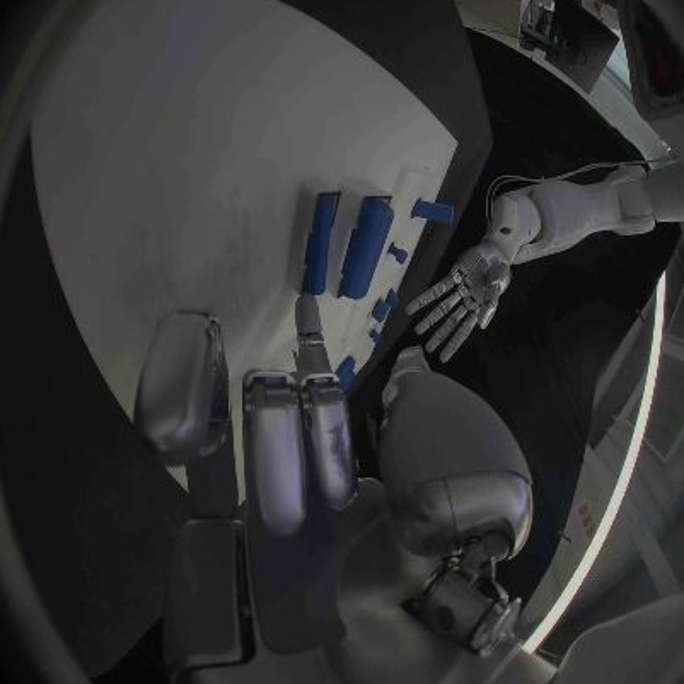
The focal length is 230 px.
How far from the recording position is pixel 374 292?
0.305 metres

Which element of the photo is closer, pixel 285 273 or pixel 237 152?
pixel 237 152

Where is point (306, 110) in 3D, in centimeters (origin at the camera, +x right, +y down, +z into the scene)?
(-2.1, -9.6, 9.6)

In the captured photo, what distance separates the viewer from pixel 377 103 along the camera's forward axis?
0.128 meters

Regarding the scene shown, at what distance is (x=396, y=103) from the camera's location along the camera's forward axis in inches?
5.57

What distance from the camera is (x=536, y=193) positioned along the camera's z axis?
31.5cm

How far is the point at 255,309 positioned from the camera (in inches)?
5.77

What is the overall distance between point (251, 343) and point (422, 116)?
0.229 meters

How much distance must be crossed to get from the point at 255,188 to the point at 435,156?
25.5 centimetres

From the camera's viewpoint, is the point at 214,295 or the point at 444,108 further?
the point at 444,108

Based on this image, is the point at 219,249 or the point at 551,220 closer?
the point at 219,249

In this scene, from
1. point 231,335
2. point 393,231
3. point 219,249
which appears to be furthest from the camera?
point 393,231

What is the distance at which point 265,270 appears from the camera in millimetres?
137

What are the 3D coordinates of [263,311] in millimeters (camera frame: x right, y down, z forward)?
(-54, -17, 154)

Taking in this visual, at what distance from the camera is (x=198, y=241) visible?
91mm

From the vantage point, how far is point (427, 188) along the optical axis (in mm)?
277

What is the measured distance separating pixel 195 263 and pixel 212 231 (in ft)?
0.048

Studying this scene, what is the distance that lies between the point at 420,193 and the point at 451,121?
0.316 feet

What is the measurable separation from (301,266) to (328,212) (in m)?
0.042

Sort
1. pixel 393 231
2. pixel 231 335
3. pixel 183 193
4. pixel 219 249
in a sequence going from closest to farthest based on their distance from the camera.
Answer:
pixel 183 193 < pixel 219 249 < pixel 231 335 < pixel 393 231

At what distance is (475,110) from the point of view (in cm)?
26.7

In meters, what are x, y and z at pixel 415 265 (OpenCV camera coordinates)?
(0.150, -0.128, 0.448)

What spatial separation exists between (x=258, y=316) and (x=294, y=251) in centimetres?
4.3
